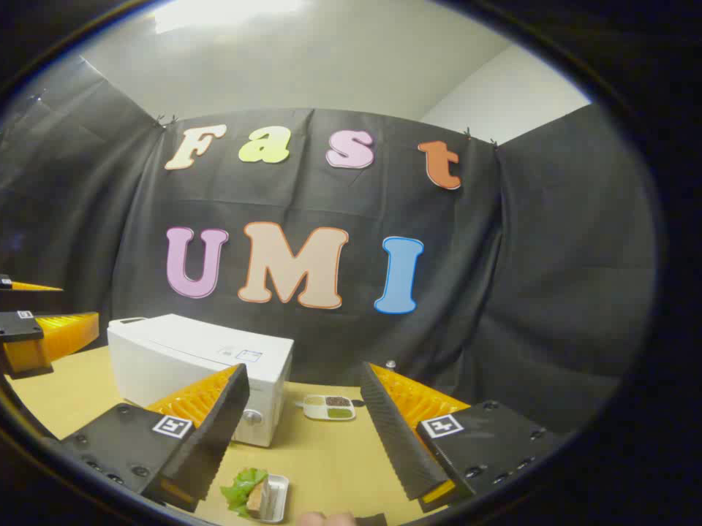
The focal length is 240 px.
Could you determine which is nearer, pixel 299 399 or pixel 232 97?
pixel 299 399

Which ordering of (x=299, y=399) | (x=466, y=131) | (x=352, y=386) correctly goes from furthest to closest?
(x=466, y=131)
(x=352, y=386)
(x=299, y=399)

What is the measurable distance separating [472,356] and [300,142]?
1236mm

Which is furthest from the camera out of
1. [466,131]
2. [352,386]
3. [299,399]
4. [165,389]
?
[466,131]

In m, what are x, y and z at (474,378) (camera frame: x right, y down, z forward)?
(0.560, 0.538, 0.774)

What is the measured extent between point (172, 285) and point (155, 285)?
3.80 inches

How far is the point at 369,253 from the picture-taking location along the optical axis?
809 millimetres

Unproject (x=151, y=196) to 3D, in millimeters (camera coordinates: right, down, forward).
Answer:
(-872, -357, 721)

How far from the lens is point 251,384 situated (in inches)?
13.44

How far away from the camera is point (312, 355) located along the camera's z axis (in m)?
0.772

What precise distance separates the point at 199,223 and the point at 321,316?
61.1 centimetres

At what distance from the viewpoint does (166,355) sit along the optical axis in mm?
321

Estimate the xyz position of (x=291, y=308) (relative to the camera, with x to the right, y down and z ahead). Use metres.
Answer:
(-0.202, 0.179, 0.771)

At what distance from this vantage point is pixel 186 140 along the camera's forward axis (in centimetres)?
75.9

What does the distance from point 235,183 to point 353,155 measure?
476mm

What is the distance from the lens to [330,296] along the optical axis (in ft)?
2.577

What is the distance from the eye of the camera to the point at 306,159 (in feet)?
2.662

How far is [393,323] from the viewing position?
2.677ft

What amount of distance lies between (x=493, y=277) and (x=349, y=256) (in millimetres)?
615

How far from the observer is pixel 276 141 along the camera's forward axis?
80.7cm

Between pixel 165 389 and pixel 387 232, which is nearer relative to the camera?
pixel 165 389

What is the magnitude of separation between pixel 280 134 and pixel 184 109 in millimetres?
768
